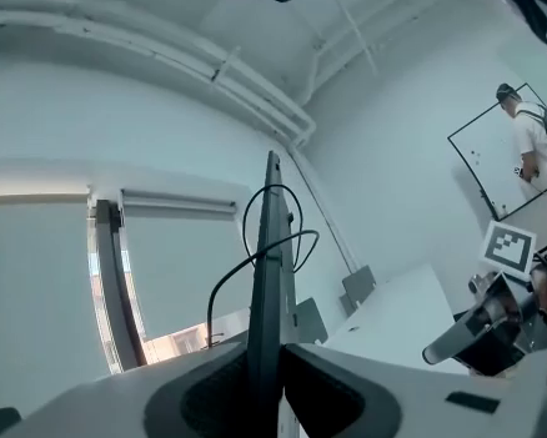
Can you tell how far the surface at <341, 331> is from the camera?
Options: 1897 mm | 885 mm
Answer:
885 mm
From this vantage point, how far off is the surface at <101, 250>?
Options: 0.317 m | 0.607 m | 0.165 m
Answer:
0.607 m
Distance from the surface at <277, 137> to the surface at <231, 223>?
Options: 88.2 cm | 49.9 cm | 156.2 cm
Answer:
156.2 cm
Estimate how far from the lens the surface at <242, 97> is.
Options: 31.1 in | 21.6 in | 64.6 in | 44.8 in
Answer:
64.6 in
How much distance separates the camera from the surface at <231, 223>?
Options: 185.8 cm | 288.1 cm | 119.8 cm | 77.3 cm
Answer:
119.8 cm
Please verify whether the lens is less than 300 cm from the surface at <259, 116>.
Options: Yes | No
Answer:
Yes
